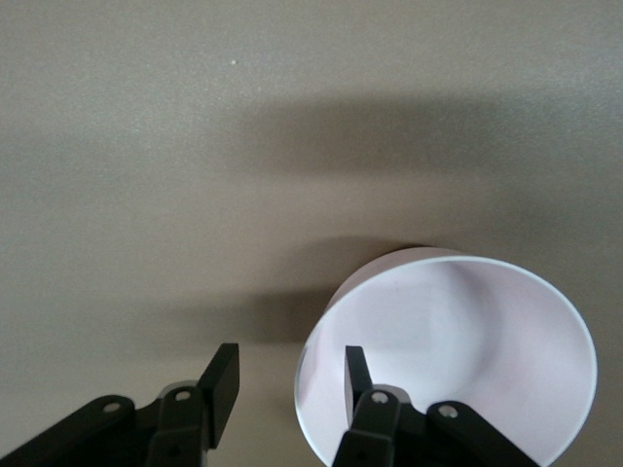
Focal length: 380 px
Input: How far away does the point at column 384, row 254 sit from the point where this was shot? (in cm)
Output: 18 cm
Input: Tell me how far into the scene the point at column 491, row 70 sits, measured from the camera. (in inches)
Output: 6 in
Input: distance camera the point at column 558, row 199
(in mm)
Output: 170 mm
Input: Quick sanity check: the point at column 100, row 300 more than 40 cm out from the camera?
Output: no
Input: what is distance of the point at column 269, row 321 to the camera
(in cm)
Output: 19 cm
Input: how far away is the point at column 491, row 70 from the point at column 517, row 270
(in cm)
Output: 8 cm
